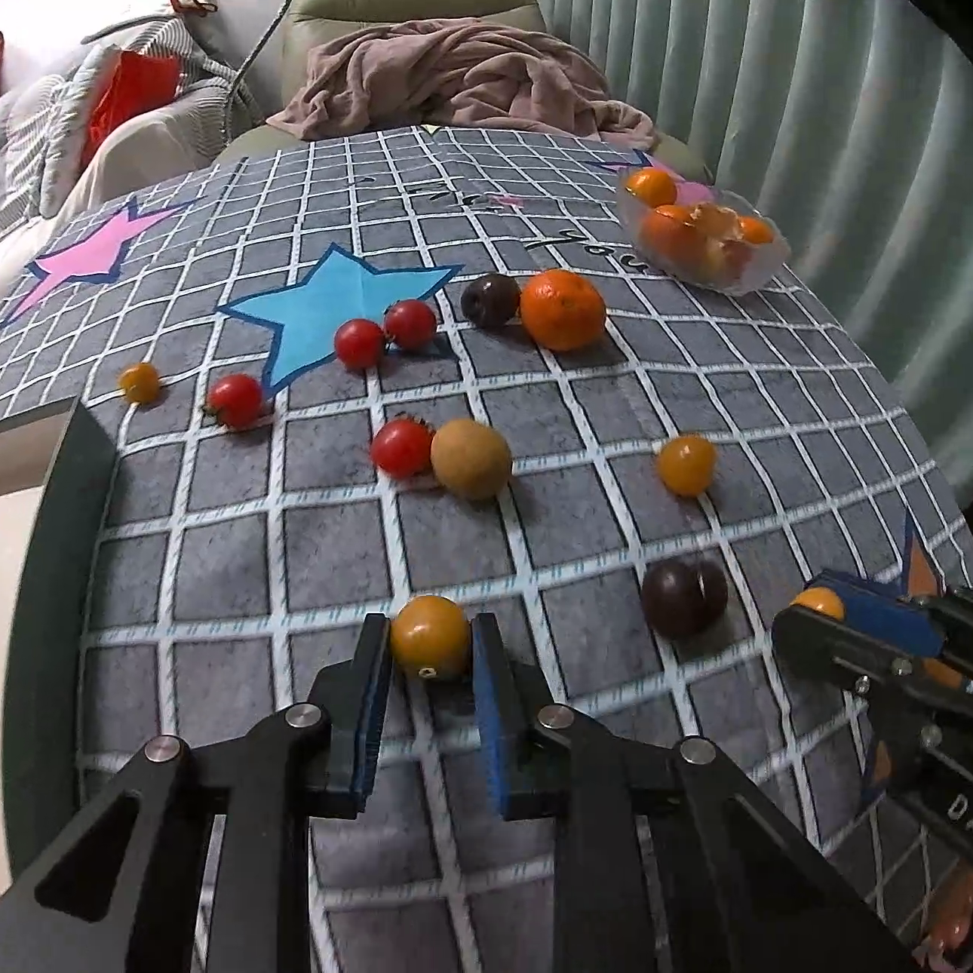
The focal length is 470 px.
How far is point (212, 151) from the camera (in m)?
0.650
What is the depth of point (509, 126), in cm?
60.3
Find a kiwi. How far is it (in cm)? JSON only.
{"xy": [471, 458], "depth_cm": 14.1}
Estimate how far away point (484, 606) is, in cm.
13.7
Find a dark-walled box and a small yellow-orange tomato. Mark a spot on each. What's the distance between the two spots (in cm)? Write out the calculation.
Dark-walled box: pixel (72, 535), depth ≈ 12.7 cm
Small yellow-orange tomato: pixel (430, 643), depth ≈ 10.9 cm
Offset in the image plane ≈ 12.8 cm
Depth offset = 12.7 - 10.9 = 1.8 cm
Straight-line distance = sqrt(offset in the image plane^2 + depth offset^2) = sqrt(12.8^2 + 1.8^2) = 12.9 cm
